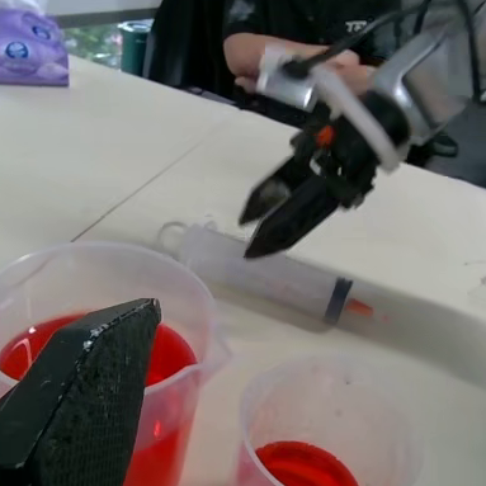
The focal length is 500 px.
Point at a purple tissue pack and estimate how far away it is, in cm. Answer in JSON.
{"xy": [8, 46], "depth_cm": 57.6}
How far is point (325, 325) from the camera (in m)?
0.371
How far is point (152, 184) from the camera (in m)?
0.492
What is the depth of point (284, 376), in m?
0.240
